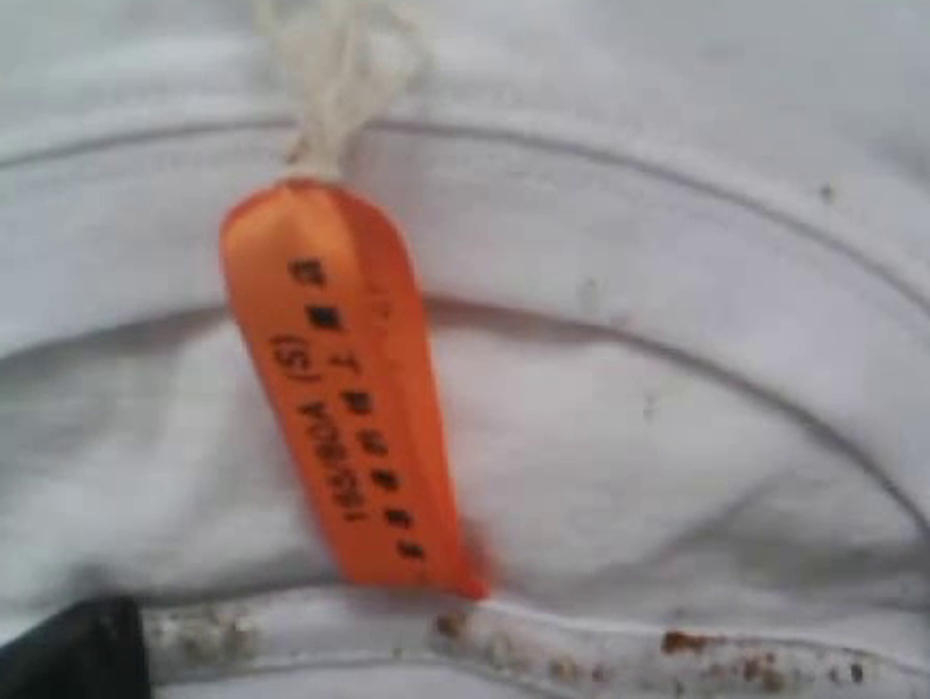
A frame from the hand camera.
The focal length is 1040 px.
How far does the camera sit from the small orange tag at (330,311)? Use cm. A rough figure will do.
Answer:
I'd estimate 10 cm.
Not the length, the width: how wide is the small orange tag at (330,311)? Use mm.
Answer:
Best guess: 16 mm.
